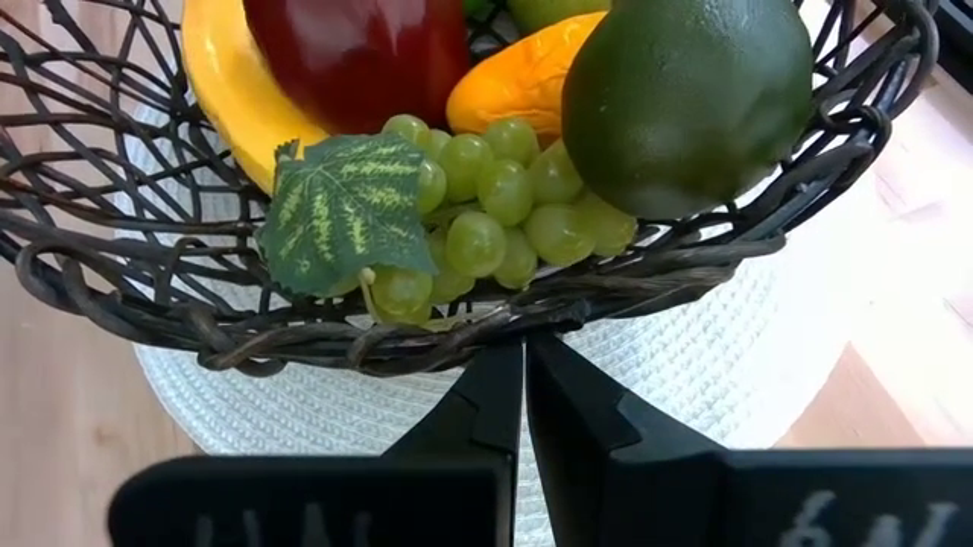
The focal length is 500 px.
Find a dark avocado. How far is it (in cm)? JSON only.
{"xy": [684, 98], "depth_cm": 12.1}
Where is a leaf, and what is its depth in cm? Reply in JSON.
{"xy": [353, 211], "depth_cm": 13.3}
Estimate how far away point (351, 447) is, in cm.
18.9
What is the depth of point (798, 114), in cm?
12.4
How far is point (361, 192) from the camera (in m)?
0.134
